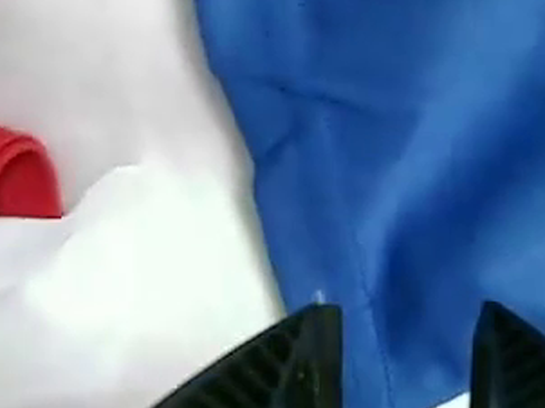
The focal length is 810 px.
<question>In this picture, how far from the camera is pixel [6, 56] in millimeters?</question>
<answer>The depth is 183 millimeters.</answer>
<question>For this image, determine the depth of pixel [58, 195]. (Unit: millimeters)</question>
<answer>Estimated at 191 millimeters.</answer>
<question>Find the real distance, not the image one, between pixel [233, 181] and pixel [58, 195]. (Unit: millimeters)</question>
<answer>Estimated: 39 millimeters.</answer>
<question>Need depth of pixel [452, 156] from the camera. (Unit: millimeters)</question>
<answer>Close to 178 millimeters.</answer>
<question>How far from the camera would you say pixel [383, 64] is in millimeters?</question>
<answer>It's 172 millimeters away.</answer>
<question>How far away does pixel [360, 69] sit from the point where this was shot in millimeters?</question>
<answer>About 173 millimeters.</answer>
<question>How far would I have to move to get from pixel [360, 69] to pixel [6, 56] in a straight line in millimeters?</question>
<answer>Close to 75 millimeters.</answer>
